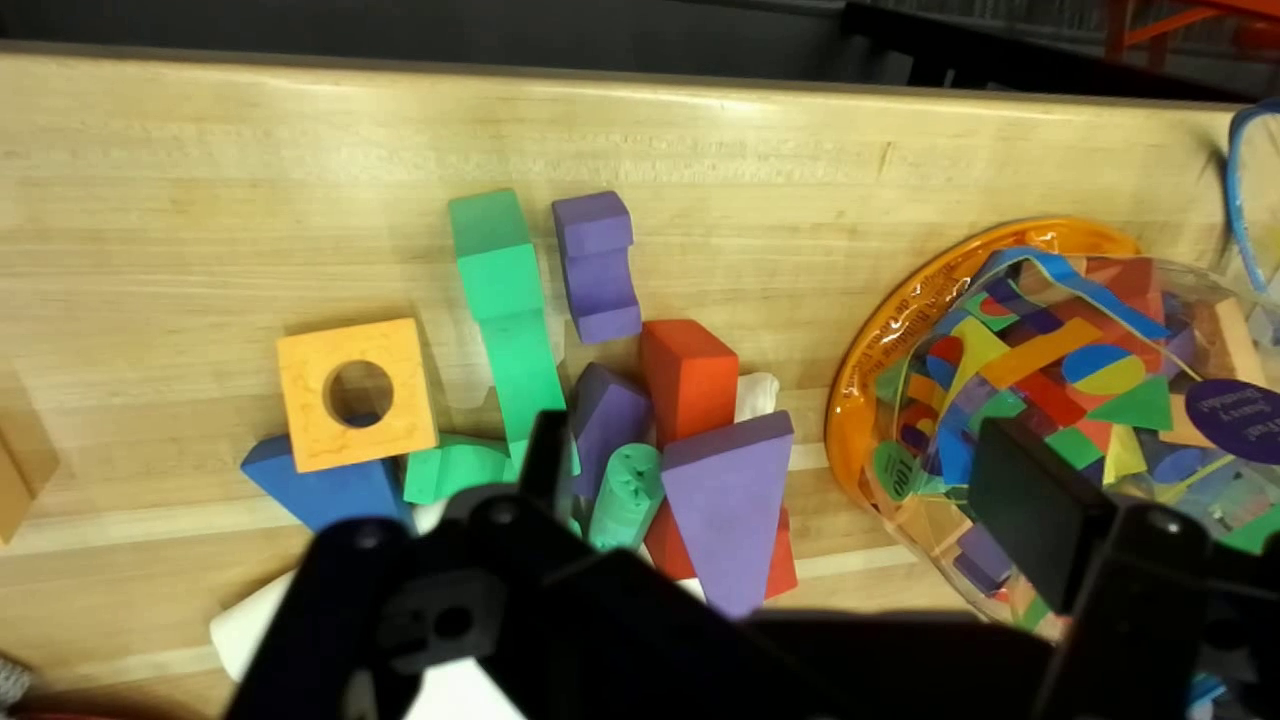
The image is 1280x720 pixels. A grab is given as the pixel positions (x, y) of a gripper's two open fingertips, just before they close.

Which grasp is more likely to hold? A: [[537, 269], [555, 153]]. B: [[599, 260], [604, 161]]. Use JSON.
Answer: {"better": "B", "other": "blocked"}

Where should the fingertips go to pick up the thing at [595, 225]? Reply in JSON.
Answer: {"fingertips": [[583, 269], [593, 155]]}

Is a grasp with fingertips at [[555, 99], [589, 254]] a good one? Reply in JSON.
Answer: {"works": false, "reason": "misses"}

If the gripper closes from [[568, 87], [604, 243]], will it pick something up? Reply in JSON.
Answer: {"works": false, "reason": "misses"}

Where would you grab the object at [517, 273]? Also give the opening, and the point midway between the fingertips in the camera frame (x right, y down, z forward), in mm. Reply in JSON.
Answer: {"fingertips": [[439, 270], [551, 246]], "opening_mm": 57, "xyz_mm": [-74, -52, 372]}

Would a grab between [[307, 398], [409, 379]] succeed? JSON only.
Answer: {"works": false, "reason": "too_narrow"}

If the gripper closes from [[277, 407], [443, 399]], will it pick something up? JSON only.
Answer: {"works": true}

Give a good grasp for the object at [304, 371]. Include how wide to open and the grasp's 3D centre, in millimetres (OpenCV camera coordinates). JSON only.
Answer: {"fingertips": [[273, 402], [440, 375]], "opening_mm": 90, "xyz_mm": [-159, 15, 414]}

